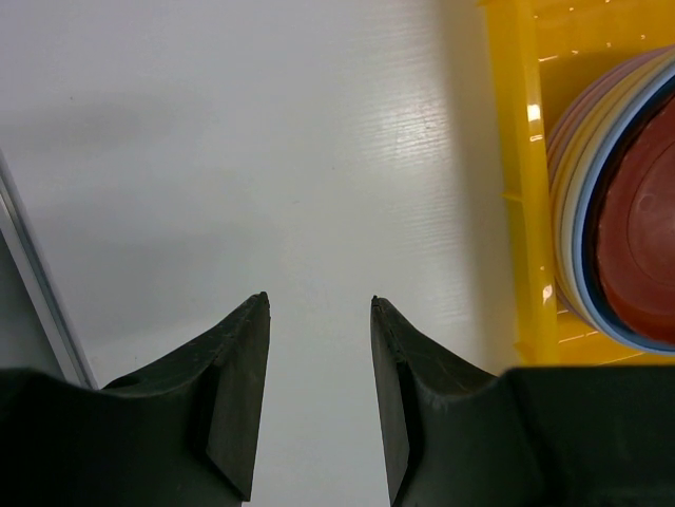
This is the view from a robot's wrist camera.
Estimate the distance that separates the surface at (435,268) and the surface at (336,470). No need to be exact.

~195 mm

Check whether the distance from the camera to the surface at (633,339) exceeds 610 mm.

no

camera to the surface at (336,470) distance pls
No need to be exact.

~355 mm

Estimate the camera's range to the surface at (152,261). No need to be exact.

~290 mm

